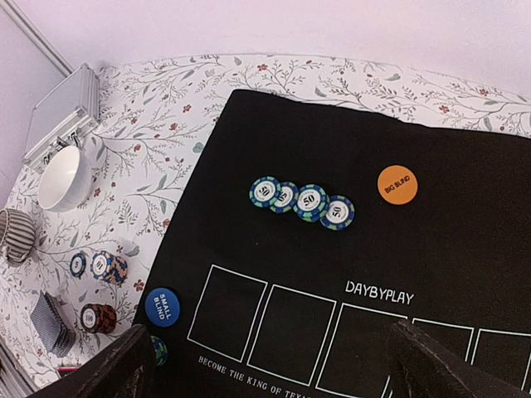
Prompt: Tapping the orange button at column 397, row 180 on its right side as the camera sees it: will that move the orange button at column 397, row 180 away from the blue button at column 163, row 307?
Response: no

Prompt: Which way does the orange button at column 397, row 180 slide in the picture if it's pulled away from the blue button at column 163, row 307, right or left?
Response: right

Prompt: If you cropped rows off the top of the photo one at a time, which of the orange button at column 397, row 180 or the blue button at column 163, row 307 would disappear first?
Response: the orange button

